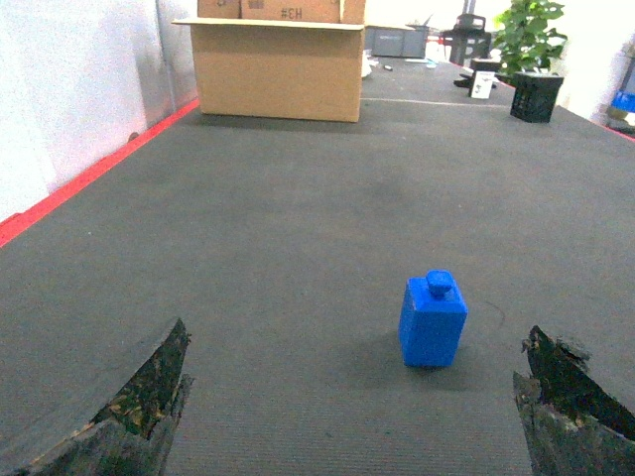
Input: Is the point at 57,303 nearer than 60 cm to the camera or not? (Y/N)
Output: Y
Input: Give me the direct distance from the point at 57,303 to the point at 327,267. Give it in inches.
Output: That's roughly 11.9 in.
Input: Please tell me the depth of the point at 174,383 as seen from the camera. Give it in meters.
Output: Roughly 0.090 m from the viewpoint.
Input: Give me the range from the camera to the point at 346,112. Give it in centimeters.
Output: Roughly 111.8 cm.
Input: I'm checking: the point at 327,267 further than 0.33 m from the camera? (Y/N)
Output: Y
